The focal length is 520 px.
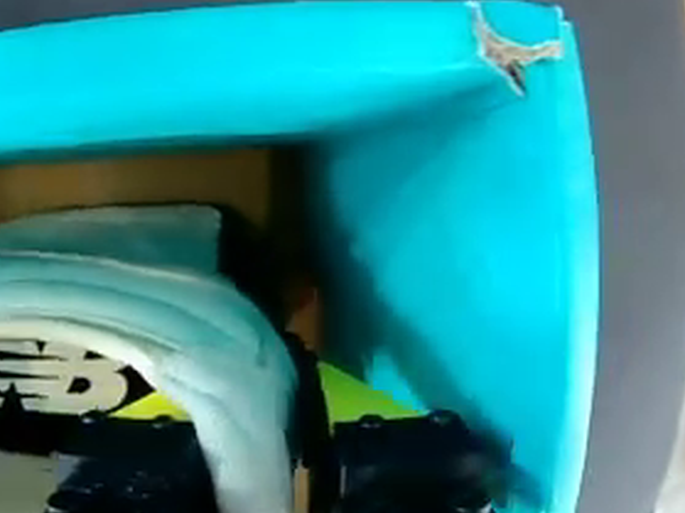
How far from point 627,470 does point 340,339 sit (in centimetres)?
24.8

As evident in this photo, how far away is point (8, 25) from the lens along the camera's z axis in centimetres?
14.6

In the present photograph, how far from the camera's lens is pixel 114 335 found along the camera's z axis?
0.290 ft

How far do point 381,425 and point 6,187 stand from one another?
14.8 centimetres

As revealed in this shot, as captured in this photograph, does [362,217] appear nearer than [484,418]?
No

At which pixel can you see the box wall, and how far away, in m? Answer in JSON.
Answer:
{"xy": [450, 231], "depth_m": 0.082}

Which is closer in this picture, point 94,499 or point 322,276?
point 94,499

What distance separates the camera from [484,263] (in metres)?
0.07

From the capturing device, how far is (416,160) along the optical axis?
0.294ft

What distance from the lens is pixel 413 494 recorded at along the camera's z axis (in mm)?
76

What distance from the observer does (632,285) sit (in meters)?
0.25

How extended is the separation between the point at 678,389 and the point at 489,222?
1.013ft

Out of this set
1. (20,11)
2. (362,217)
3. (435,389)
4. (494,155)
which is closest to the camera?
(494,155)

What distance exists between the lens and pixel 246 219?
0.18 metres

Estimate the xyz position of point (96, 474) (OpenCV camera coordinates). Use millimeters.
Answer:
(-38, 38, 74)

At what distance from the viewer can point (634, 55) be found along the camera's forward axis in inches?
8.72

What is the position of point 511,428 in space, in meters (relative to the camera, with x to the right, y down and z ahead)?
(0.026, 0.026, 0.073)

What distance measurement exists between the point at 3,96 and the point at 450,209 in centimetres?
6.4
